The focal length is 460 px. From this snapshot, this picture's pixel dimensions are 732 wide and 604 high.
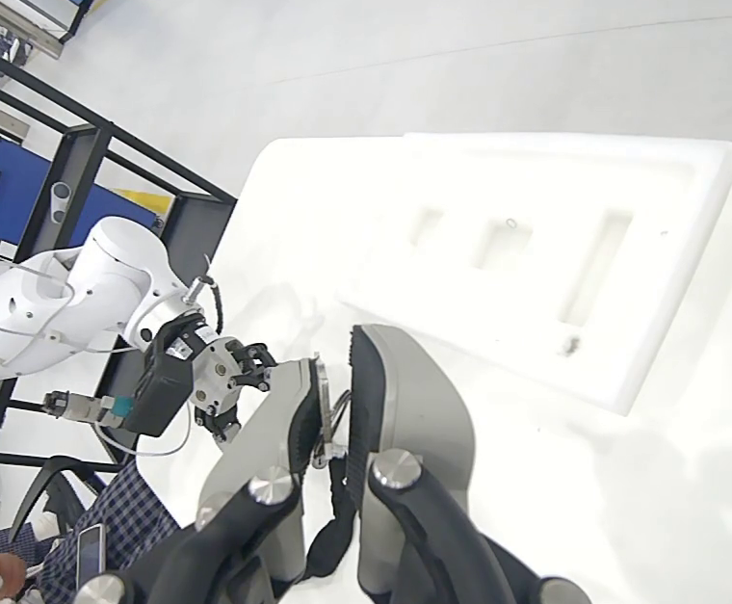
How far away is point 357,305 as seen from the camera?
0.51 metres

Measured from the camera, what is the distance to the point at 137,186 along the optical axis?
266.5cm

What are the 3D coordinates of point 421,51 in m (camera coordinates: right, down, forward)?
(0.175, -0.804, 1.574)

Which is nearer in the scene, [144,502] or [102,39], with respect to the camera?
[144,502]

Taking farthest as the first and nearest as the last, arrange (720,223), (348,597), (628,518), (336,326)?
1. (336,326)
2. (348,597)
3. (720,223)
4. (628,518)

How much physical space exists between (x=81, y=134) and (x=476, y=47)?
1107mm

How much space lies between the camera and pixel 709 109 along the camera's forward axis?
0.96 m

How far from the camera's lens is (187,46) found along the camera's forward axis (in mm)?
2940

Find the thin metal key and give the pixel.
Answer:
(324, 409)

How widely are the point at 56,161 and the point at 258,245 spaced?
838 millimetres

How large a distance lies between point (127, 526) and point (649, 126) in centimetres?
134.7

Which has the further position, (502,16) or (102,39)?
(102,39)

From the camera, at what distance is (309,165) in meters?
0.69

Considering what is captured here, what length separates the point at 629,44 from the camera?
1.13 meters

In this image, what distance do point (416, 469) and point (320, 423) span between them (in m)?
0.04

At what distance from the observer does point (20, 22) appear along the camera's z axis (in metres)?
4.71

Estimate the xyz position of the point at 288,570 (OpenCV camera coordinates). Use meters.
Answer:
(-0.015, 0.052, 0.083)

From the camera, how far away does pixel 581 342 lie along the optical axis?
35.3 centimetres
